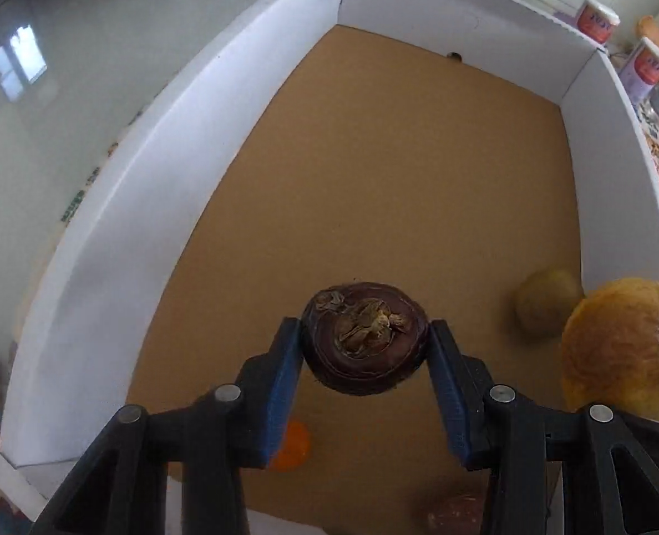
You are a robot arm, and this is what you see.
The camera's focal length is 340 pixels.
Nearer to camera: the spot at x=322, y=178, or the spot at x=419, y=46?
the spot at x=322, y=178
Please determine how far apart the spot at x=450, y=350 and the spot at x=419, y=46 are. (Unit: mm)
They're about 355 mm apart.
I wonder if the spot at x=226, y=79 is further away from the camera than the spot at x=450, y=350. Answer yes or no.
yes
